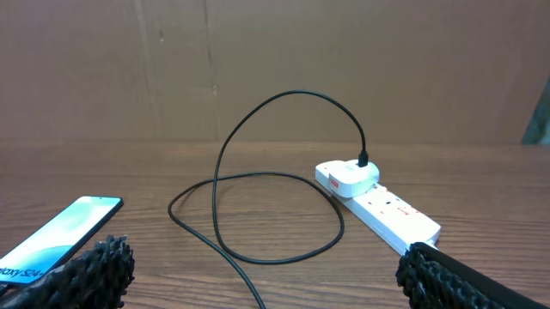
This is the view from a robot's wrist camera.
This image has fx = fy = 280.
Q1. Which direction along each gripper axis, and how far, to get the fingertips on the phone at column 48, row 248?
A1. Shift 10.9 in left, 6.9 in down and 7.3 in forward.

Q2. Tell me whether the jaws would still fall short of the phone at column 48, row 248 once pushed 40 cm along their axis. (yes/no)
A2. no

